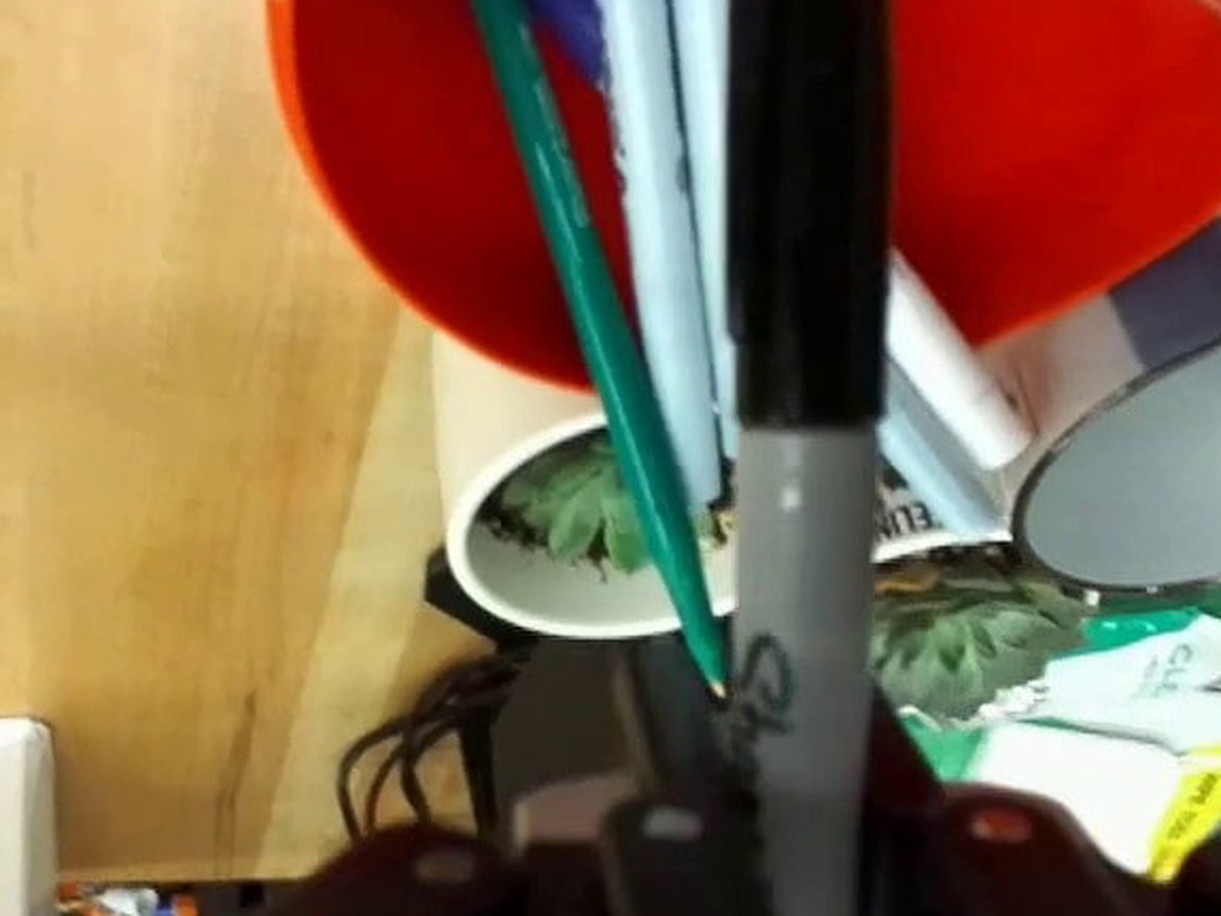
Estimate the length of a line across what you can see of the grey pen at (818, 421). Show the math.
Actual size: about 1.2 cm
Edge pixels: (740, 420), (874, 423)
Size in pixels = sqrt((874 - 740)^2 + (423 - 420)^2) = 134 px
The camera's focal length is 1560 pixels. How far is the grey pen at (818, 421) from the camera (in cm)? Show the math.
Distance from the camera = focal length * actual size / size in pixels = 1560 * 1.2 / 134 = 14.0 cm
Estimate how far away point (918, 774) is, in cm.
13.9
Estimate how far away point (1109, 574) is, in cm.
27.2
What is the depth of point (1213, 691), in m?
0.48
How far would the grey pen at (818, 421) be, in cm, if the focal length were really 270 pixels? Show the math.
Distance from the camera = focal length * actual size / size in pixels = 270 * 1.2 / 134 = 2.4 cm
